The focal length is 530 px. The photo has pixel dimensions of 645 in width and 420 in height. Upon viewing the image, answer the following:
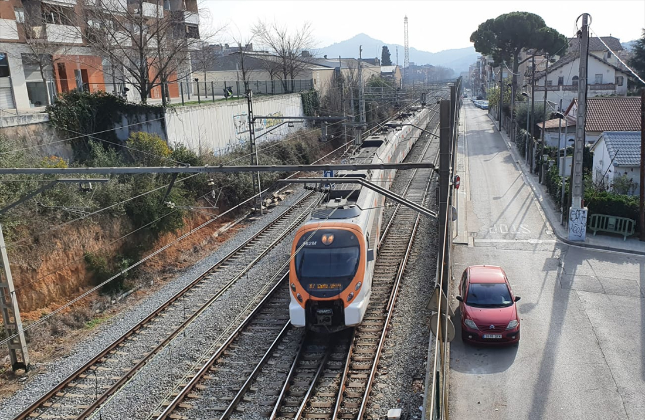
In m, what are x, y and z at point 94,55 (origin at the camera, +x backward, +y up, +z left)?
(-27.95, 8.22, 12.11)

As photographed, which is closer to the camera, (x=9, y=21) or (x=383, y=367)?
(x=383, y=367)

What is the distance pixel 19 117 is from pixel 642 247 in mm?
23582

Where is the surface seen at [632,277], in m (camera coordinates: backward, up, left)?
(-16.19, -2.09, -9.56)

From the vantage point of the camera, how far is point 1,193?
50.7 ft

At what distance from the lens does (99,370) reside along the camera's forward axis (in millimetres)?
11641

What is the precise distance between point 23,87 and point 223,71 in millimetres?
27170

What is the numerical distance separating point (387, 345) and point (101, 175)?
13.2m

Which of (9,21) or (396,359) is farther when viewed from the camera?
(9,21)

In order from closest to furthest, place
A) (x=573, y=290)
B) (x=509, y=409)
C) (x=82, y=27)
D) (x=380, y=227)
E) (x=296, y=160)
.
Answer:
(x=509, y=409) → (x=573, y=290) → (x=380, y=227) → (x=82, y=27) → (x=296, y=160)

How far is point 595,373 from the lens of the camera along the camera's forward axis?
35.7ft

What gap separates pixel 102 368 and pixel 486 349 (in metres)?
8.68

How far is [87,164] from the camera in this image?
2041cm

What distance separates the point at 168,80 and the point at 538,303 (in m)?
30.0

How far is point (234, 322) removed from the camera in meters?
12.7

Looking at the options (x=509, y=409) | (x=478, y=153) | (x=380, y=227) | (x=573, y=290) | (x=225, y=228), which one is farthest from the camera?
(x=478, y=153)

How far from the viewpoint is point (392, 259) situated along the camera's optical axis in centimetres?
1753

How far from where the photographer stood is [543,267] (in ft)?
55.9

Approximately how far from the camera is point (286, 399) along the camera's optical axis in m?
10.2

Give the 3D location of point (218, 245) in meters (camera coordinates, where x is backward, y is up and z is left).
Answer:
(-20.41, -1.38, 4.04)

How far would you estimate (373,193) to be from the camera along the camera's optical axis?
16.3 m

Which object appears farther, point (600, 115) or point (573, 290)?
point (600, 115)

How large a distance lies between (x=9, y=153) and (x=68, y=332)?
6542 millimetres
